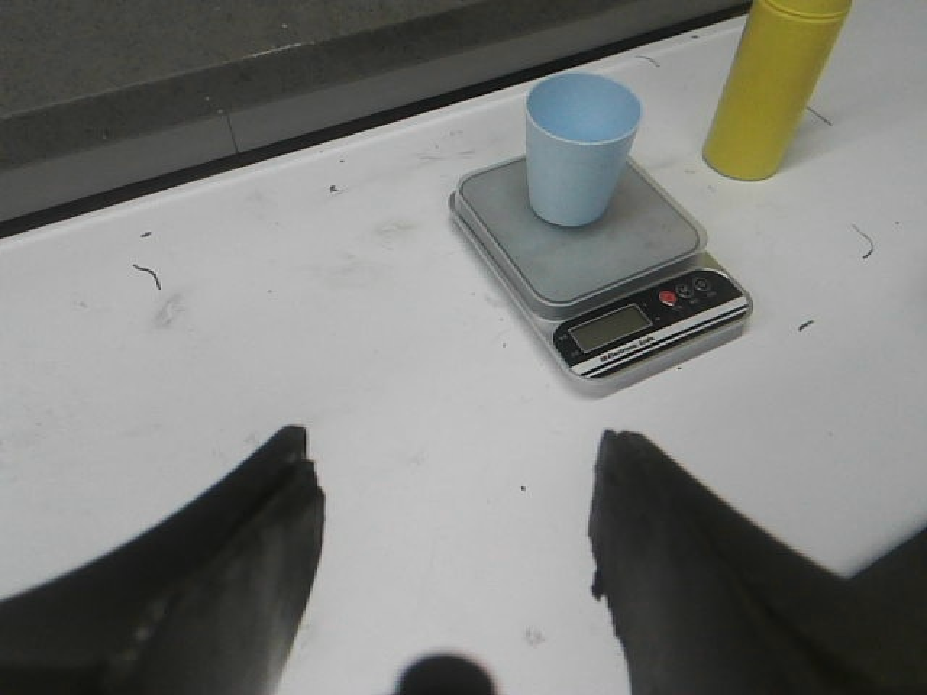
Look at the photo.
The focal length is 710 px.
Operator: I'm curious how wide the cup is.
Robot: 66 mm
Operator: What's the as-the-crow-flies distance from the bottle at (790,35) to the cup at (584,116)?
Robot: 154 mm
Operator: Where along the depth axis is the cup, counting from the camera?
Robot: 493 mm
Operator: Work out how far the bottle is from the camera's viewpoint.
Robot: 497 mm
